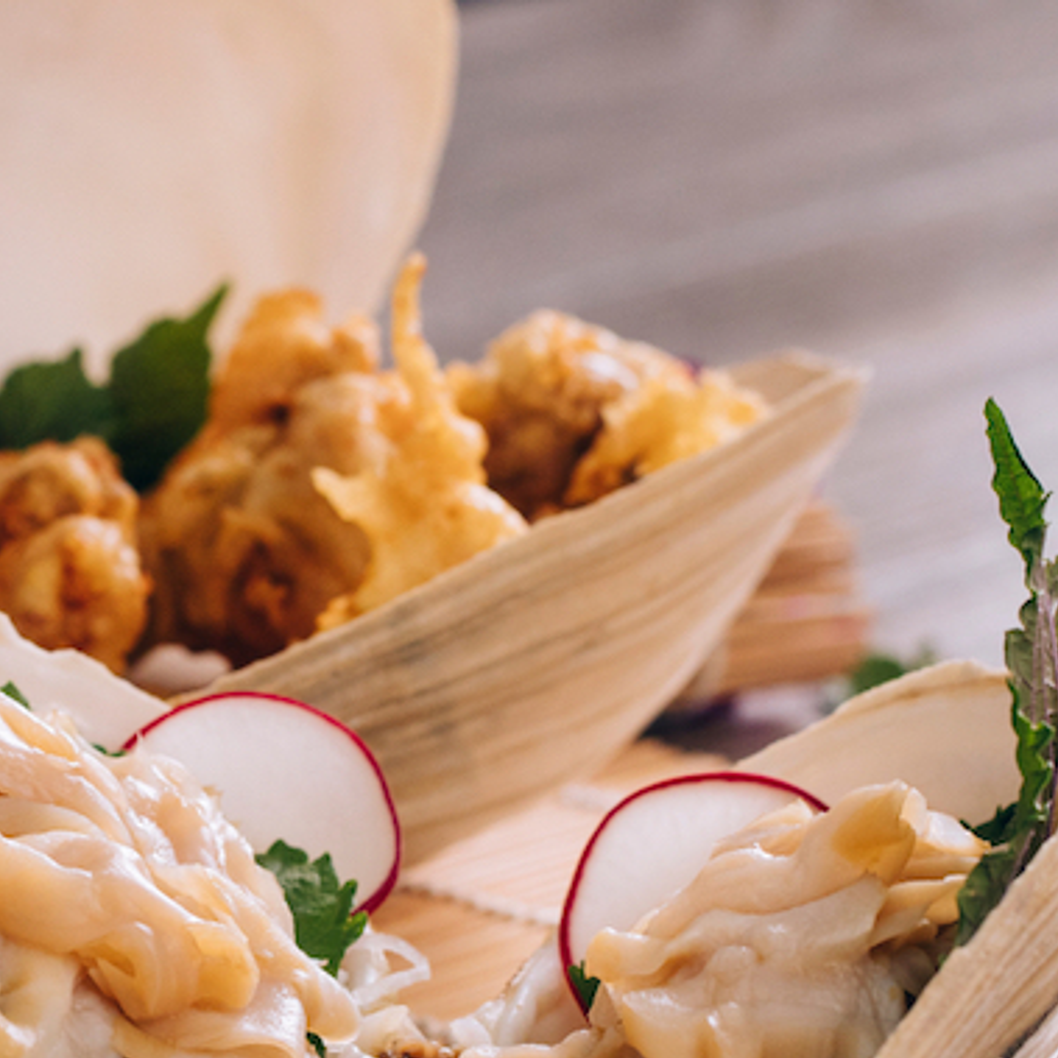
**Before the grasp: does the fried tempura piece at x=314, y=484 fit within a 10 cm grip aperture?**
Yes

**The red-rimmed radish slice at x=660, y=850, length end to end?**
3.4 cm

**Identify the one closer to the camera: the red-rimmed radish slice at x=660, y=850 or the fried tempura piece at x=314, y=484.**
The red-rimmed radish slice

